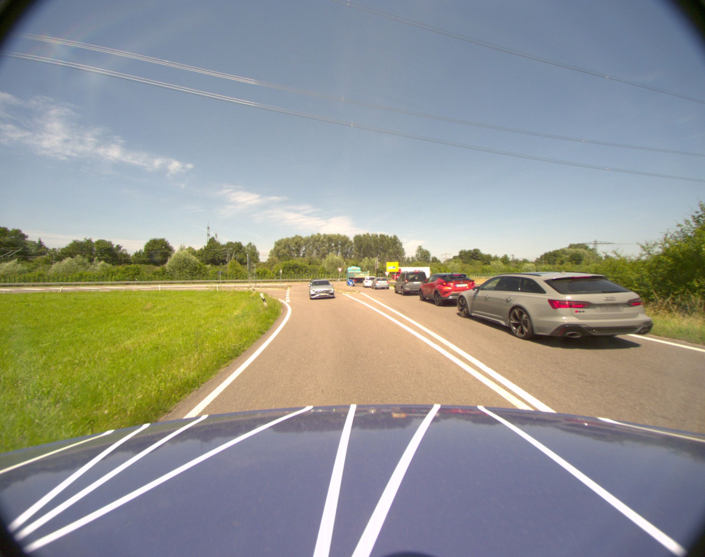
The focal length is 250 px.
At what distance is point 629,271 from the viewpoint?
14.0 meters

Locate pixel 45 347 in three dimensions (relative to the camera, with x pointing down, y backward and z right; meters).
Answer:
(2.14, -8.01, -9.97)

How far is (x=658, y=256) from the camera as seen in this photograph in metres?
13.3

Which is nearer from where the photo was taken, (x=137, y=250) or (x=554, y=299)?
(x=554, y=299)

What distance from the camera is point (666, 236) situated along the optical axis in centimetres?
1214

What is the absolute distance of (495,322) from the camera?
656 centimetres

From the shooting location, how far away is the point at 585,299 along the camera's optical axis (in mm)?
4571

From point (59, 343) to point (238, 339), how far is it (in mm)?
7675

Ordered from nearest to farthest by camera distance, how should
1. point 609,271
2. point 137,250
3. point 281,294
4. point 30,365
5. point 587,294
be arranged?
point 587,294, point 30,365, point 609,271, point 281,294, point 137,250

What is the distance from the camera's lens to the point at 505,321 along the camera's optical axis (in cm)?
601

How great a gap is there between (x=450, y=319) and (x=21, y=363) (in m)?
12.9

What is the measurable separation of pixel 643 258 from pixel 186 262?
220 feet

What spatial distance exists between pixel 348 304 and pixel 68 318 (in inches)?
609

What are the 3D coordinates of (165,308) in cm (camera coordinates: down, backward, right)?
(194, -1778, -1353)

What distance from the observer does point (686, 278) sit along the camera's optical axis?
11402 mm

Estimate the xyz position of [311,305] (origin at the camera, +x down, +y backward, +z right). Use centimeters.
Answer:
(150, -1542, -263)

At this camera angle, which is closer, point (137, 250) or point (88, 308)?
point (88, 308)

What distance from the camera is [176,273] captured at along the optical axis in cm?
5459

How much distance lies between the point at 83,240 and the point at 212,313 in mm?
92009

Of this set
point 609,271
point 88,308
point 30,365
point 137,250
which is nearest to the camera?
point 30,365

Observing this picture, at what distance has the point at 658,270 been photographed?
12.7 m

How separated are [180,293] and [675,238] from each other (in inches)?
1706

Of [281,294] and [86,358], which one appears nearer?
[86,358]
